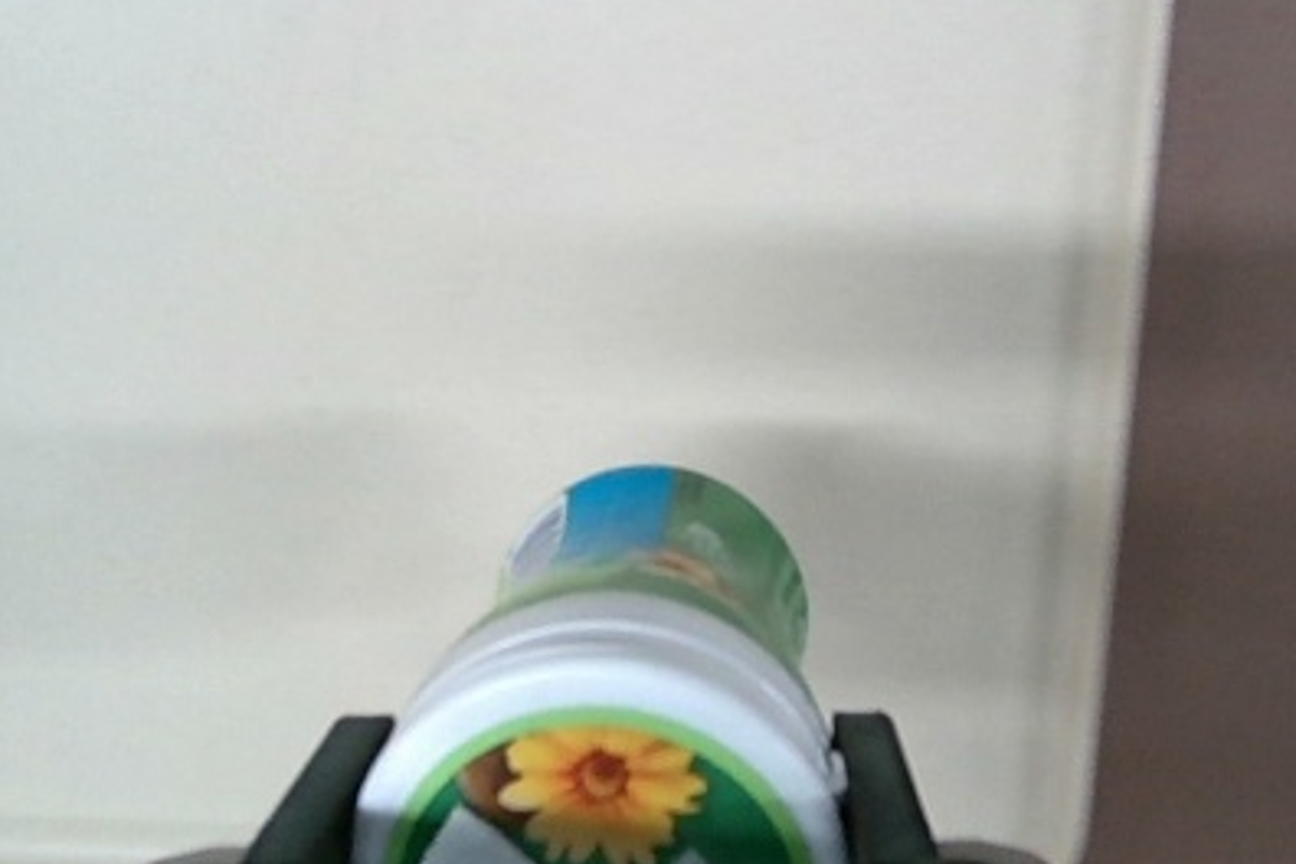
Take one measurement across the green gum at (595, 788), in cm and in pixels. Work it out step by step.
Real span ≈ 4.9 cm
Opposite edges: (361, 788), (839, 788)
Span in the image = 839 − 361 = 478 px
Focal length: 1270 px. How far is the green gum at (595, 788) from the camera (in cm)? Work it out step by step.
Depth = focal length × real span / span in the image = 1270 × 4.9 / 478 = 13.0 cm
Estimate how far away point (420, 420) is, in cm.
30.5
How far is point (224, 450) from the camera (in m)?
0.309
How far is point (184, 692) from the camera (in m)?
0.325
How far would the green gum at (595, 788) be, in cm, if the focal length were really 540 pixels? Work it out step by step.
Depth = focal length × real span / span in the image = 540 × 4.9 / 478 = 5.5 cm
